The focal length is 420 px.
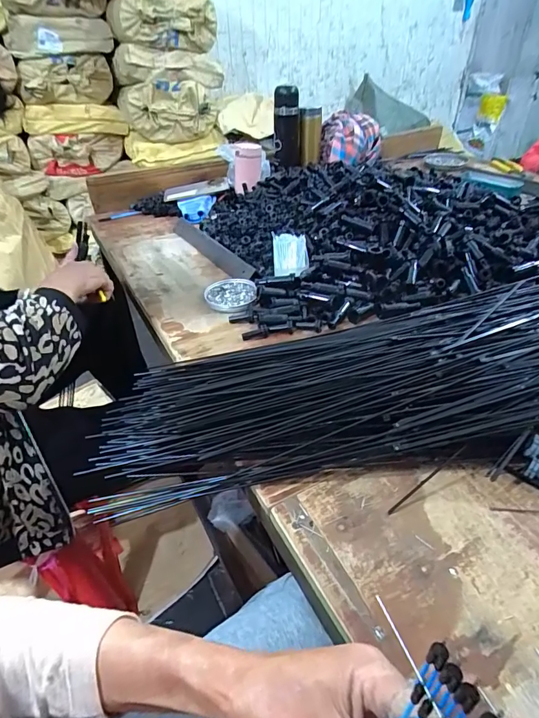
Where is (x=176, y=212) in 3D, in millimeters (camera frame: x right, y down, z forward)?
(-219, -348, 999)

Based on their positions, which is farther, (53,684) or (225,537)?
(225,537)

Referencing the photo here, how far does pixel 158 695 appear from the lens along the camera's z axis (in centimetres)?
25.6

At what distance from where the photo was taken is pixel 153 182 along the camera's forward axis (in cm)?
102.4

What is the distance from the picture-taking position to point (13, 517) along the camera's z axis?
63.4cm

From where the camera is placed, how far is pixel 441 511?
393mm

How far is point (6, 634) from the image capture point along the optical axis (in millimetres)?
293

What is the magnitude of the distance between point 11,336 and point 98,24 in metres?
1.838

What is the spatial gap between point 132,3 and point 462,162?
1.400 metres

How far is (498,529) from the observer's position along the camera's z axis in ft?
1.235

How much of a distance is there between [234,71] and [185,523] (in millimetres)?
2260

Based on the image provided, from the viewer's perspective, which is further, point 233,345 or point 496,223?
point 496,223

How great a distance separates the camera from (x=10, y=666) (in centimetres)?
28.4

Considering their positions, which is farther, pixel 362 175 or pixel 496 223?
pixel 362 175

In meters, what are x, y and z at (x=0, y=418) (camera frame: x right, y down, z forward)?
(-0.384, 0.085, 0.603)

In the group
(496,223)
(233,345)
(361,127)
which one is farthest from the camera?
(361,127)

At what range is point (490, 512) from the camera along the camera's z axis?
15.35 inches

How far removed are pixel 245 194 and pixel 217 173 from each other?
115mm

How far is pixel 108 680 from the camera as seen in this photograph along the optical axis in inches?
10.55

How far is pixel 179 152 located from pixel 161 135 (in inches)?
4.06

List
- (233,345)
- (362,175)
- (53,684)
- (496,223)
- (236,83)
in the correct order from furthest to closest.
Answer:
(236,83) → (362,175) → (496,223) → (233,345) → (53,684)

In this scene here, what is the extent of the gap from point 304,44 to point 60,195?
5.119 feet

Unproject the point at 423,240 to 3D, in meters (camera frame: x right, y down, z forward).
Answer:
(0.263, -0.203, 0.721)
